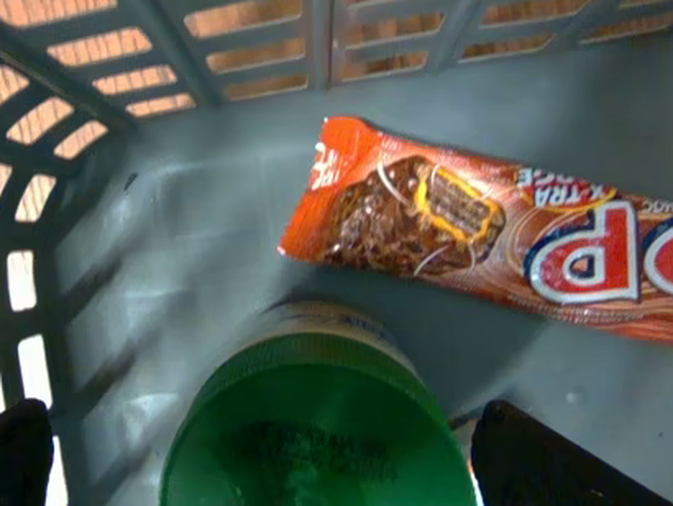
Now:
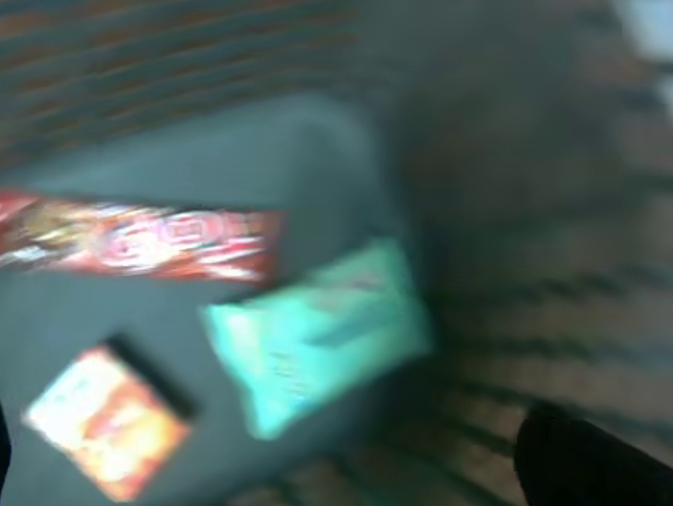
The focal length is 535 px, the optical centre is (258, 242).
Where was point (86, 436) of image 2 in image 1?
out of view
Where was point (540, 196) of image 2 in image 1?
out of view
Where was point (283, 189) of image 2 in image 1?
out of view
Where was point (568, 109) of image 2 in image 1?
out of view
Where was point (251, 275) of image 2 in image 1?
out of view
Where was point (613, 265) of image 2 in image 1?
out of view
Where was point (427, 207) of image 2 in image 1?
out of view
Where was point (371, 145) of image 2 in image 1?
out of view
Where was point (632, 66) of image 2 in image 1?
out of view
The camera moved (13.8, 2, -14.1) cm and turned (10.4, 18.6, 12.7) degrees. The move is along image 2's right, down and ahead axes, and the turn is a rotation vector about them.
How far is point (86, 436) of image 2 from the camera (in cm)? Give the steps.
Match in image 1: out of view, so can't triangulate
Estimated depth ~ 31.9 cm
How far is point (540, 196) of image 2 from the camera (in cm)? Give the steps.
Match in image 1: out of view, so can't triangulate
Estimated depth ~ 25.2 cm
